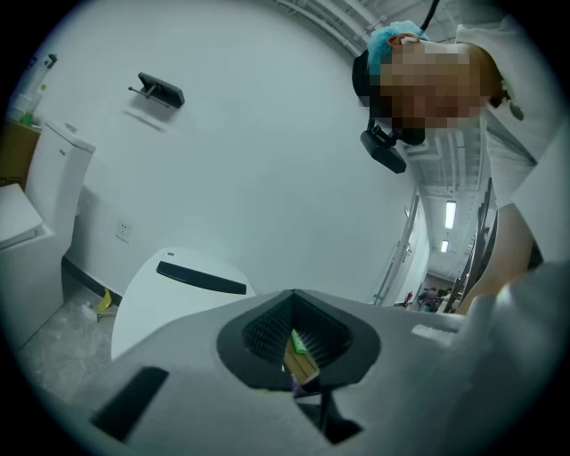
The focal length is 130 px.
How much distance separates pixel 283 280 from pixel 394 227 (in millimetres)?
1569

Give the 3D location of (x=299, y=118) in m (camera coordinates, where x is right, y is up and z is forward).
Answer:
(0.059, 0.630, 0.683)

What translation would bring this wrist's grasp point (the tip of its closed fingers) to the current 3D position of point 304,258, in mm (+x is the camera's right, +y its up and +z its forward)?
(84, -173, 728)

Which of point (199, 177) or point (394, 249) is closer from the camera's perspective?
point (199, 177)

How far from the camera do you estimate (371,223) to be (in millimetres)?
1160

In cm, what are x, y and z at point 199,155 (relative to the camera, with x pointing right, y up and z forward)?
(-40.5, 30.4, 49.7)

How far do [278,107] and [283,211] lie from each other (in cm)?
59.9

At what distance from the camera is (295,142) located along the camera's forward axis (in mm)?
697

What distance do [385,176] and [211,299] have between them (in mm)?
1663

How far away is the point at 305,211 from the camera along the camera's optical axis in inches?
31.09

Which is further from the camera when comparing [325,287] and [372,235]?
[372,235]

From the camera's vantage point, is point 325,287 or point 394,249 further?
point 394,249

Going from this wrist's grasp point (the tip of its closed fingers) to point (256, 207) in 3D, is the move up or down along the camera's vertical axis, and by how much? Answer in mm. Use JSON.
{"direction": "up", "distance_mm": 135}

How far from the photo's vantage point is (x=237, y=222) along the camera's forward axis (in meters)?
0.624

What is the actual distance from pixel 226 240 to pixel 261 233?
17.7cm

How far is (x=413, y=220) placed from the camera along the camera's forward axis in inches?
69.12

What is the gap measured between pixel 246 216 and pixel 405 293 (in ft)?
12.832

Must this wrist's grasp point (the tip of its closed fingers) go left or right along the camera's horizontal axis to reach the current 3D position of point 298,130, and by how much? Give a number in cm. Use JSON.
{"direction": "right", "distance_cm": 4.4}

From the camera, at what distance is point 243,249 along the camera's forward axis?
0.657 m

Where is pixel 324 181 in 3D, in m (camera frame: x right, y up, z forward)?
(0.223, 0.270, 0.828)

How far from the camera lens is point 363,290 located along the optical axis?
131.7 centimetres

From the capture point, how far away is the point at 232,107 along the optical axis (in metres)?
0.514

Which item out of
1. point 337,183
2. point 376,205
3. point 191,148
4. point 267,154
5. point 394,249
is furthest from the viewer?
point 394,249

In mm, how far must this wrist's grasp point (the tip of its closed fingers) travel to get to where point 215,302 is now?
363

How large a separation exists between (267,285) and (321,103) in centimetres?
124.4

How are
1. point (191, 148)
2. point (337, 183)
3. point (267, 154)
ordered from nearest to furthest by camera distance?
point (191, 148)
point (267, 154)
point (337, 183)

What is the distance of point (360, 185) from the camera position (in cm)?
100.6
